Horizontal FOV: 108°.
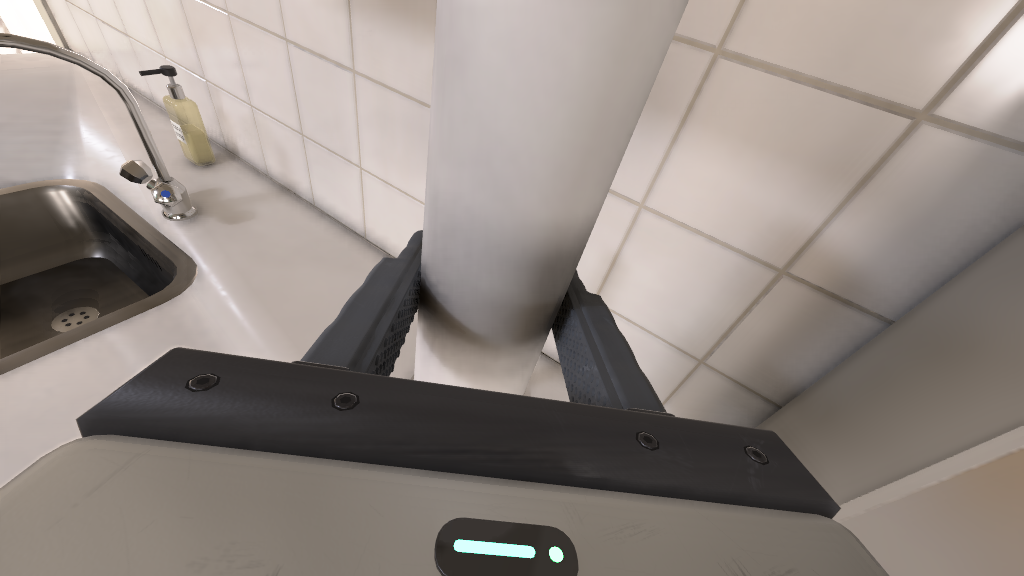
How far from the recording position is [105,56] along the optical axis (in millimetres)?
1015

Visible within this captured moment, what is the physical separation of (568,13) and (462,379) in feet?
0.440

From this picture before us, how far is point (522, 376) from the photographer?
17.6 centimetres

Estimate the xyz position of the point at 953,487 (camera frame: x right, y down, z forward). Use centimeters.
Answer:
(26.0, 11.8, 22.2)

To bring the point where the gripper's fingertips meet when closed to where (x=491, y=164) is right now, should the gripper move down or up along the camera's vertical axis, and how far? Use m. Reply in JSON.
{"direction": "up", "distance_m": 0.020}

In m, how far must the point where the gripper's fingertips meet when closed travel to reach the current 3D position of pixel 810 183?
0.314

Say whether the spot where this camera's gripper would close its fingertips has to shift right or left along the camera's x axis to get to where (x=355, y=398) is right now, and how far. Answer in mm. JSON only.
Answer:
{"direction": "left", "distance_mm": 18}

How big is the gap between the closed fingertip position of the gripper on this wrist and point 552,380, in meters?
0.438

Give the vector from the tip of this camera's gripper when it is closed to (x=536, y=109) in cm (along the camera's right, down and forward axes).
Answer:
(1.7, -2.9, -11.9)

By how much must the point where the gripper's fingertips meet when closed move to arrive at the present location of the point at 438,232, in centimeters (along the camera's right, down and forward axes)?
(-1.4, -0.5, -8.0)

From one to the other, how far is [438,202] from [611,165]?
0.054m

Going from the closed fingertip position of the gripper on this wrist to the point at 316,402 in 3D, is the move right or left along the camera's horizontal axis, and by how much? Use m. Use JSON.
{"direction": "left", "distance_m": 0.024}

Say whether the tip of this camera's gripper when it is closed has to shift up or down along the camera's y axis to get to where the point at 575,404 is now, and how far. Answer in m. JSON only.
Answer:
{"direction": "down", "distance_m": 0.038}

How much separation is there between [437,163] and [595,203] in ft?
0.164

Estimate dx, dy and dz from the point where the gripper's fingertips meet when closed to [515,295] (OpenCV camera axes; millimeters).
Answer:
(12, 16, -78)

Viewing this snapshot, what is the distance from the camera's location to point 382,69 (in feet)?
1.741

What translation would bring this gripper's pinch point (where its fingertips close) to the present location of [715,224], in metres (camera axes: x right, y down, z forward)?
(0.224, -0.053, 0.187)

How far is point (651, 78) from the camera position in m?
0.097

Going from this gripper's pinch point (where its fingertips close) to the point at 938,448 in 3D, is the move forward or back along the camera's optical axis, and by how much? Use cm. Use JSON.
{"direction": "forward", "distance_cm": 3.5}

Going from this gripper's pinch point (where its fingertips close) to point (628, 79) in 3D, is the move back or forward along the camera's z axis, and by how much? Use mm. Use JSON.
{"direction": "back", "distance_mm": 118}
